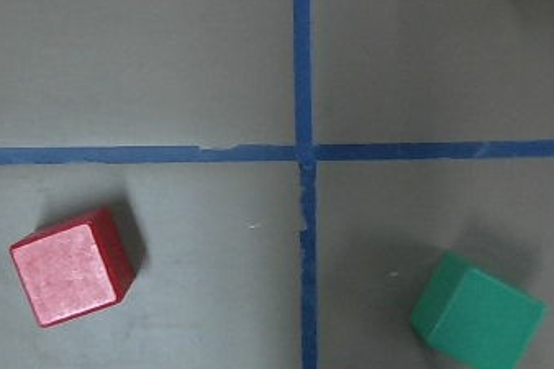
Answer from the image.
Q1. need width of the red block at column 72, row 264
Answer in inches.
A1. 2.4 inches

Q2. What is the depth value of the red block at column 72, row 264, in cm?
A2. 41.2 centimetres

